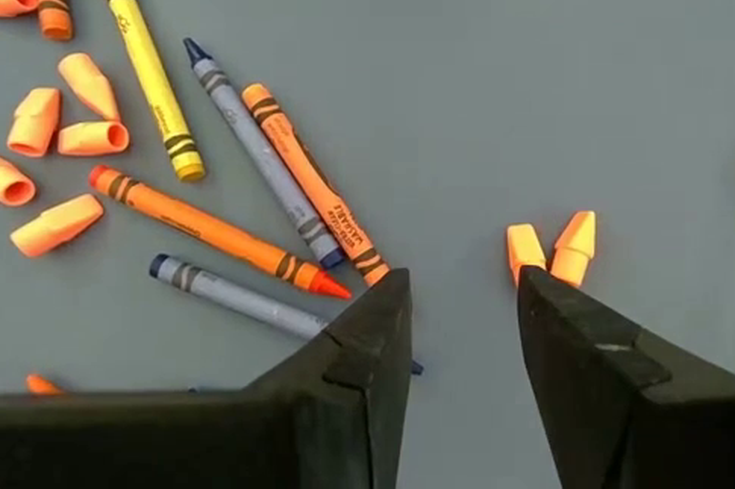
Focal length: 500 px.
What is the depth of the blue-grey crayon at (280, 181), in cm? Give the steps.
Actual span ≈ 9.3 cm
Endpoints: (186, 38), (335, 264)
Apparent span = √((335 - 186)² + (264 - 38)²) = 271 px
Distance = focal length × actual span / apparent span = 500 × 9.3 / 271 = 17.2 cm
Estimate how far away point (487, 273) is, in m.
0.162
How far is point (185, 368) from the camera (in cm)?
15.6
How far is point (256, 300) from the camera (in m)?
0.155
